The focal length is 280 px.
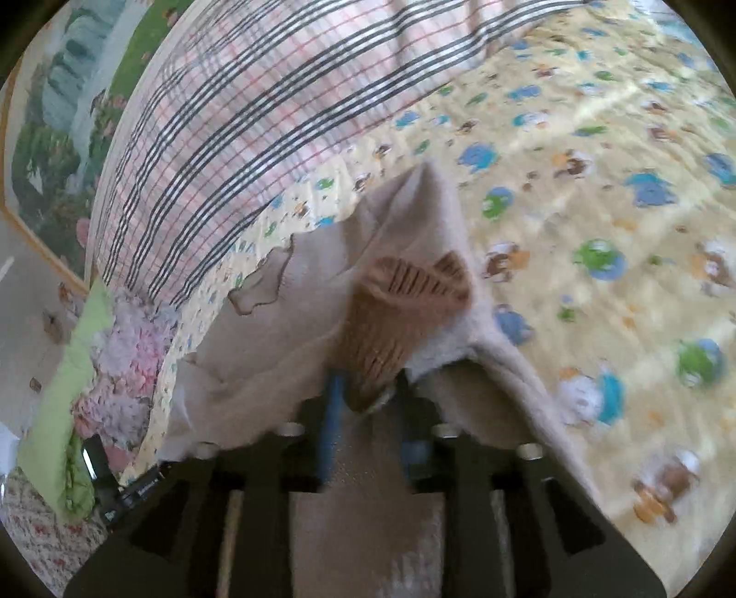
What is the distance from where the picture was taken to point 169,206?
39.8cm

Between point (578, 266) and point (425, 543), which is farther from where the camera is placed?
point (578, 266)

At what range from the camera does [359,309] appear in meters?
0.105

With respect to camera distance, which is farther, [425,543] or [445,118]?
[445,118]

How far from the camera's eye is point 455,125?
0.232 metres

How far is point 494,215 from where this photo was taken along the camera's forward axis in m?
0.165

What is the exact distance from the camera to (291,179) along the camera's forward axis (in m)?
0.398

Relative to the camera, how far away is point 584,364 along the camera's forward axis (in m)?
0.088

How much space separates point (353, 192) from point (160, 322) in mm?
623

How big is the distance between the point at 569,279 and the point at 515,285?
30 mm

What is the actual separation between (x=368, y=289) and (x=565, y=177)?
0.480 feet

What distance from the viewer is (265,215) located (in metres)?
0.406

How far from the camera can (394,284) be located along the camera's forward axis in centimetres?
10.1

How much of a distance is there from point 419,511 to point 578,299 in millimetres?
117

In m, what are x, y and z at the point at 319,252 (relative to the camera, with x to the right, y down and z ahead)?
(-0.047, -0.054, 0.279)

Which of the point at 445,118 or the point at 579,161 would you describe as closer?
the point at 579,161

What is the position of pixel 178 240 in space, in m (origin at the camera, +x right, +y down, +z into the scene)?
(-0.369, -0.130, 0.462)
